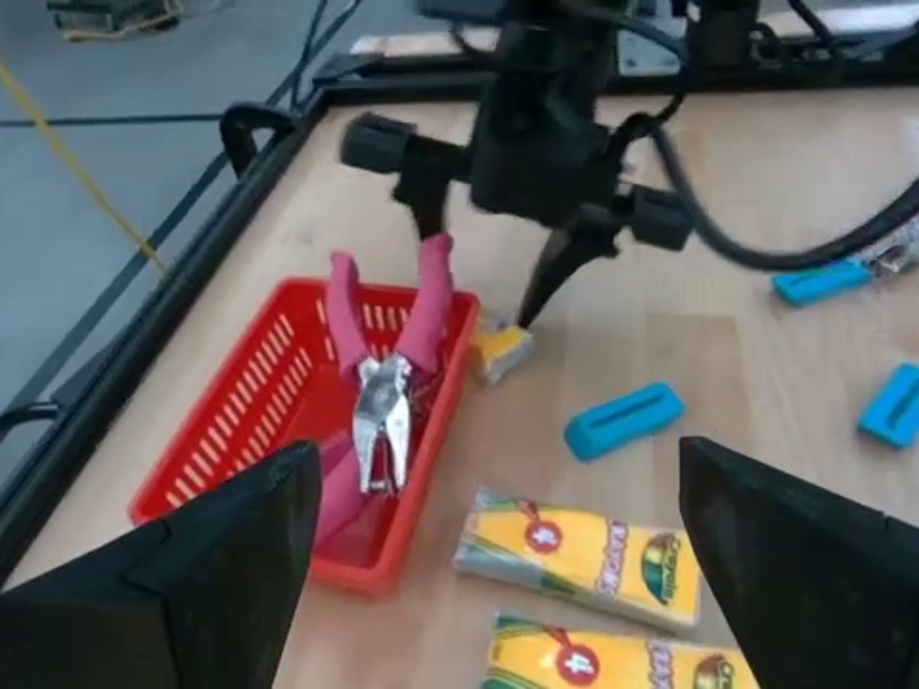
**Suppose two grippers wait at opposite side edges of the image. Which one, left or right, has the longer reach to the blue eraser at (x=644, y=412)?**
Left

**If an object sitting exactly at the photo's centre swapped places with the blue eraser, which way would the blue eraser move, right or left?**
Left

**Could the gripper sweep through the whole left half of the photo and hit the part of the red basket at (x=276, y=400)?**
Yes

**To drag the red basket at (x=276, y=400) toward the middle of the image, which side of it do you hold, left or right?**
Right

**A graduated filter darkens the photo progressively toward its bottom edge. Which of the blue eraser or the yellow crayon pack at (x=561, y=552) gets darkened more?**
The yellow crayon pack

